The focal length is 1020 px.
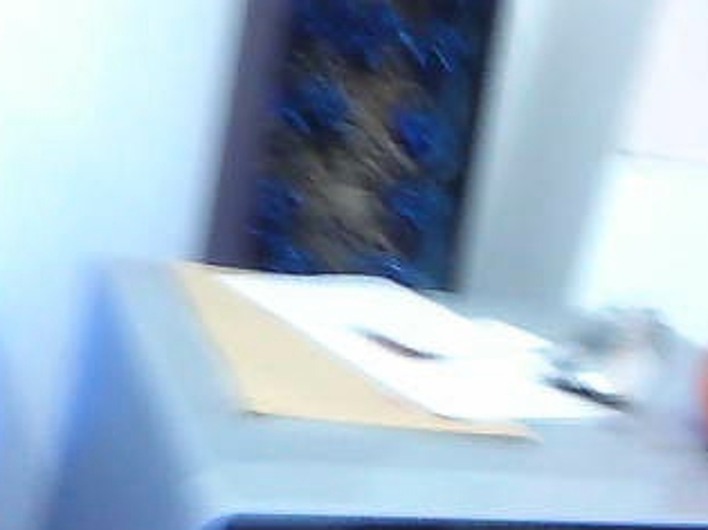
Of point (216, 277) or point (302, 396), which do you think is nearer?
point (302, 396)

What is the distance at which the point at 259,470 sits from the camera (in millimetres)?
387

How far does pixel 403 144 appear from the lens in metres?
0.901

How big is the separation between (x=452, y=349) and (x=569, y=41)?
0.489 metres

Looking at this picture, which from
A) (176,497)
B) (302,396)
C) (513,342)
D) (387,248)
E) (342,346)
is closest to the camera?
(176,497)

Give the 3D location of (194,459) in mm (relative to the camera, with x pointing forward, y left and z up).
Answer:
(384, 60, -73)

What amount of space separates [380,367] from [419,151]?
41.4 cm

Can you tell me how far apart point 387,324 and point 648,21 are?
0.424 metres

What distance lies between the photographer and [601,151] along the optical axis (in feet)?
2.963

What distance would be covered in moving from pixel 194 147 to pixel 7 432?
0.319 m

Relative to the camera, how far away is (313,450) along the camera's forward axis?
0.414 meters

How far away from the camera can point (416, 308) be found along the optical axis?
2.155ft

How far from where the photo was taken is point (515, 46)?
3.403ft

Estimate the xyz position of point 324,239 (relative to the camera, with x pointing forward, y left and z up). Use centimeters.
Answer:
(86.2, 2.5, 2.2)

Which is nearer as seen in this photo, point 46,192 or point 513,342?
point 513,342

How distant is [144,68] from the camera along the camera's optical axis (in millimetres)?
911

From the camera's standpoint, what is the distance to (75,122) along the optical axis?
90.3cm

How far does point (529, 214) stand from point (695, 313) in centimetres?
18.2

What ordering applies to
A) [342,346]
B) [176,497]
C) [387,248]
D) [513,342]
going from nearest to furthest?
1. [176,497]
2. [342,346]
3. [513,342]
4. [387,248]

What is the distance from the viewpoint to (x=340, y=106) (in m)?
0.881

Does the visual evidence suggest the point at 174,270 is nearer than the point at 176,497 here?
No

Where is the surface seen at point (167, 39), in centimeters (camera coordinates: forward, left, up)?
(91.0, 16.8, 20.3)

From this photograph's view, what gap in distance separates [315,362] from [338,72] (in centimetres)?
43.0
